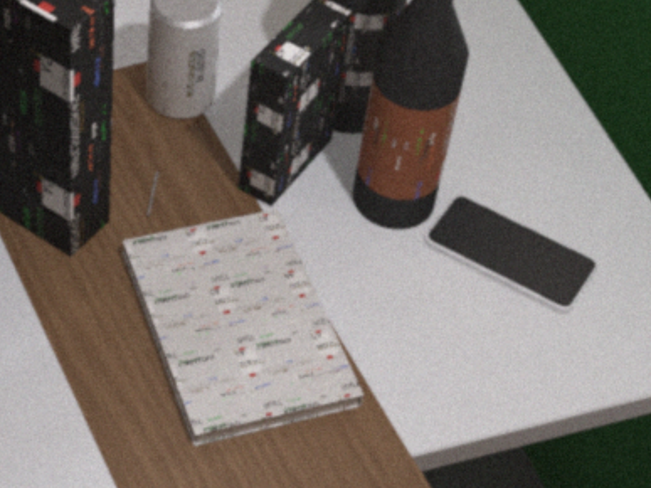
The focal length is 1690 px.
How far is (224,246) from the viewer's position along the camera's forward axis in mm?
1470

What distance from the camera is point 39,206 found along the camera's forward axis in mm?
1441

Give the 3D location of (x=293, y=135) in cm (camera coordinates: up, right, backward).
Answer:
(9.6, -2.8, -148.8)

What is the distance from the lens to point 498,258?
1507 millimetres

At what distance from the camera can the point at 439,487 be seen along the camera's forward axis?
225.3 cm

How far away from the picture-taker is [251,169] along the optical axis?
1.508 meters

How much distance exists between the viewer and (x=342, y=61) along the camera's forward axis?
59.49 inches

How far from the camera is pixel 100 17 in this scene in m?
1.294

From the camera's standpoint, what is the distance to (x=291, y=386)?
1.380 m

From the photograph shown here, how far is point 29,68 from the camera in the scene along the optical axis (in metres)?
1.325
